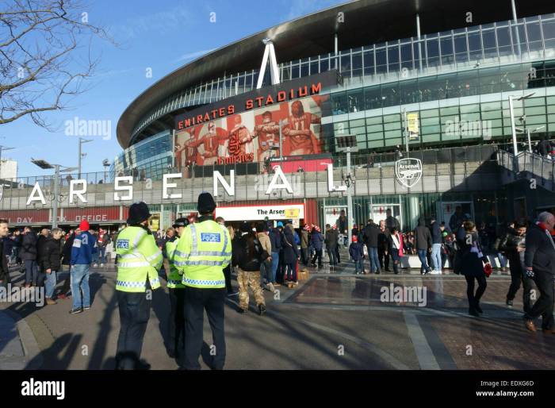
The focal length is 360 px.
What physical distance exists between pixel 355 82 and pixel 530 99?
16.0 metres

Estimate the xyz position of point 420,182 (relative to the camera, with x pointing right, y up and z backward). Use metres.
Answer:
(10.61, 1.62, -26.47)

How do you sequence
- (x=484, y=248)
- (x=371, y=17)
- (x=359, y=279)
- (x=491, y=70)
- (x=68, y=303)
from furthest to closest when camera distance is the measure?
1. (x=371, y=17)
2. (x=491, y=70)
3. (x=484, y=248)
4. (x=359, y=279)
5. (x=68, y=303)

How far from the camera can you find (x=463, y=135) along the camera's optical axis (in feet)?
113

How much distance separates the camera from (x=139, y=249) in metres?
4.47

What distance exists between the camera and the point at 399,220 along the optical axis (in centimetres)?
2678

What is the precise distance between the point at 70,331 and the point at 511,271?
8.67m

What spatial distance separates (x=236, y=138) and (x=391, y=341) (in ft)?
133

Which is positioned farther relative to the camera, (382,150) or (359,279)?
(382,150)

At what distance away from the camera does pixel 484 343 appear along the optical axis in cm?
529

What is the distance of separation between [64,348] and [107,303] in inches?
145

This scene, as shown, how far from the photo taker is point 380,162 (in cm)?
2761

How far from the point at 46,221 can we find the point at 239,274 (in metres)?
35.1

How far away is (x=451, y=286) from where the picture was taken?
10.3m

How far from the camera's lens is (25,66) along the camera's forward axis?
6.47 meters

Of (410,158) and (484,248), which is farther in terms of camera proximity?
(410,158)

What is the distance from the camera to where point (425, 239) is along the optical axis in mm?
13055

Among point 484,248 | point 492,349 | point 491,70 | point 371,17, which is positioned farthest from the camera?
point 371,17

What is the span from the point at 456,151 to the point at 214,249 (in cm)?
2625

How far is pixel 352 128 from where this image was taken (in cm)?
3772

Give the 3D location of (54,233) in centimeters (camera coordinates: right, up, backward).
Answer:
(-598, -80, -956)

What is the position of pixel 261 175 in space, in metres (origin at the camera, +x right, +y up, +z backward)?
(-1.38, 2.38, -30.22)

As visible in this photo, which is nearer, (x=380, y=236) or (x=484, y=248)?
(x=380, y=236)
